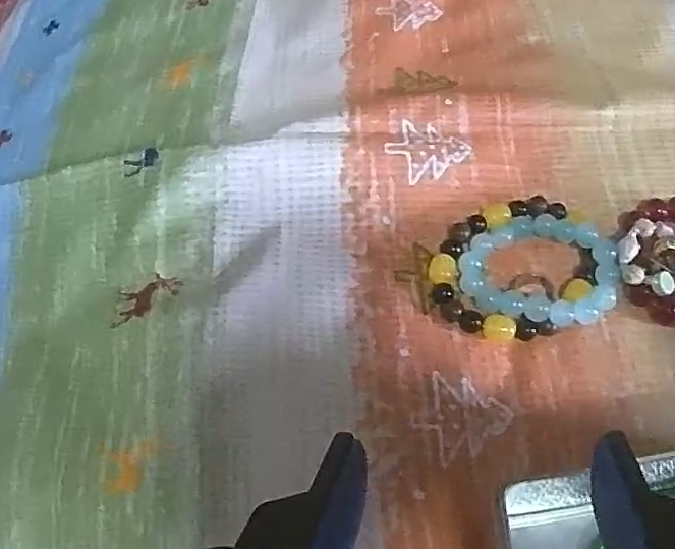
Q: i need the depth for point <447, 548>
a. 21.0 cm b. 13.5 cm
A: a
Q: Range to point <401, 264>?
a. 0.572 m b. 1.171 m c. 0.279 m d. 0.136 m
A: c
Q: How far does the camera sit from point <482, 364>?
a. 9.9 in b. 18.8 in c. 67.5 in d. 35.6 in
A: a
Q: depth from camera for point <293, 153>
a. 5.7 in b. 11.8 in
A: b
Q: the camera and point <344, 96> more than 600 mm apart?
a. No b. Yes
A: a
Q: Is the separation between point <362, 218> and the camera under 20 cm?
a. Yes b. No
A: b
